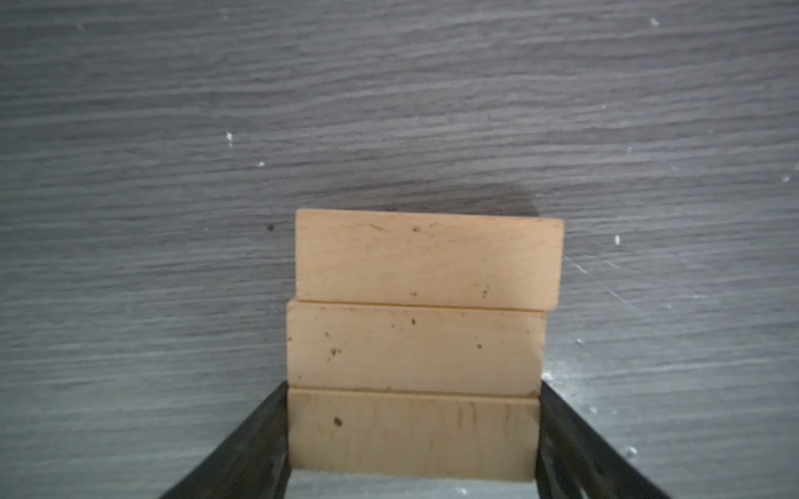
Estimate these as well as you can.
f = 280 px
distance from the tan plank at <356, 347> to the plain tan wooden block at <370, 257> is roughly 2.4 centimetres
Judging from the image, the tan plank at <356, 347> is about 7.0 centimetres long.
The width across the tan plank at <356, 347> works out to 2.2 centimetres.
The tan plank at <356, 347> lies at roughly 7.6 centimetres from the camera.
